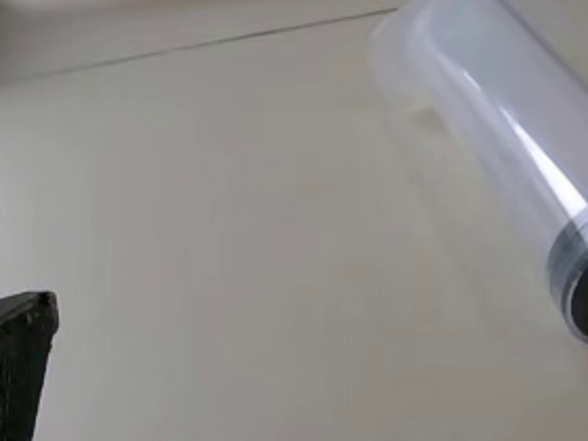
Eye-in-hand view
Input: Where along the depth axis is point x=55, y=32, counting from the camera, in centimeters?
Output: 34.3 centimeters.
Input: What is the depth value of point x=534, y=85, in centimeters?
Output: 21.0 centimeters.
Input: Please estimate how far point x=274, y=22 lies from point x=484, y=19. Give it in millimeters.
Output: 106 millimeters.
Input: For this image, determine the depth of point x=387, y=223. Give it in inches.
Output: 8.4 inches.
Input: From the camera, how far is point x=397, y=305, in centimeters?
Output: 18.7 centimeters.
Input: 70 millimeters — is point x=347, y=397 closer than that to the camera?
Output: Nope.
